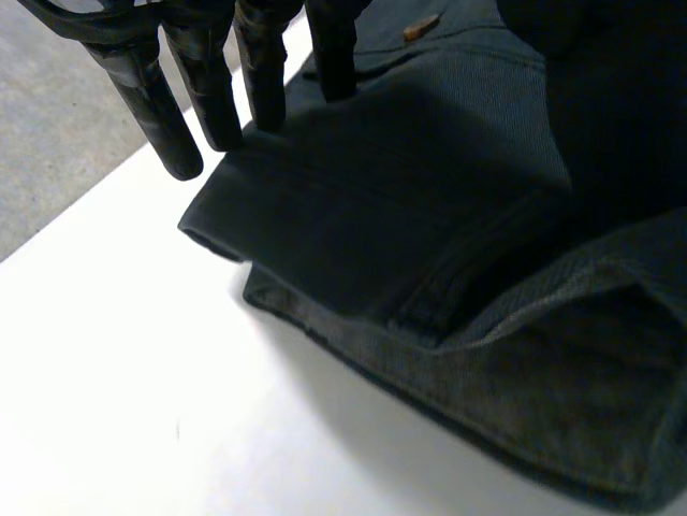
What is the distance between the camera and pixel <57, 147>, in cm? 54.0 centimeters
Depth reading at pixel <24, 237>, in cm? 54.9 centimeters
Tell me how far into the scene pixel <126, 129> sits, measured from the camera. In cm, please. 57.6 centimeters
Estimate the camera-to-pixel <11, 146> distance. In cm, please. 51.4 centimeters
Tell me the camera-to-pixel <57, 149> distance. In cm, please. 54.1 centimeters
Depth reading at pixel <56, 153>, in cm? 54.1 centimeters
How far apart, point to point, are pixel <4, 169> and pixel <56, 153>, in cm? 5.9 centimeters
